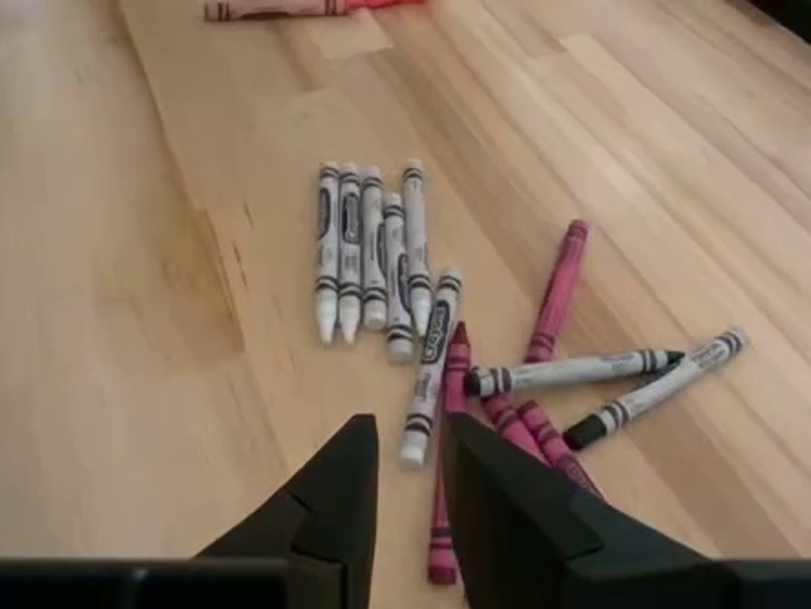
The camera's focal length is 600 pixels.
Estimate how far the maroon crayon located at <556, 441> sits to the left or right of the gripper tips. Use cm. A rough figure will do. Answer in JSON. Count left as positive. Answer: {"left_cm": -5}
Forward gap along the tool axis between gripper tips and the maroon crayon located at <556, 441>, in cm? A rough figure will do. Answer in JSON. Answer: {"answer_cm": 7}
